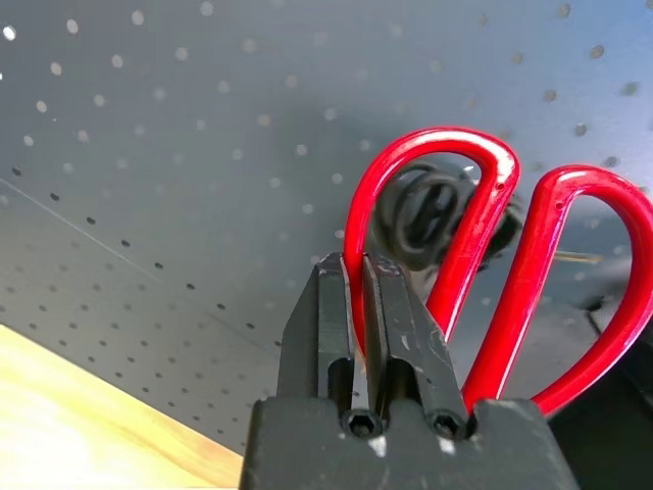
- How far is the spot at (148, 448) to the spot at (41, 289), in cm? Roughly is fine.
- About 14 cm apart.
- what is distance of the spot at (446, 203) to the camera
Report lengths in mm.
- About 187 mm from the camera.
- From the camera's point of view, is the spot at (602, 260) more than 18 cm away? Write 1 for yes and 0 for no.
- 1
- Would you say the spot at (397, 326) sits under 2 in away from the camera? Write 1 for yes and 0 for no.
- 0
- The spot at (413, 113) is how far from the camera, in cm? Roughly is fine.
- Around 20 cm.
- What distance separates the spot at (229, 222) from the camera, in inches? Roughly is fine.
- That's 9 in.
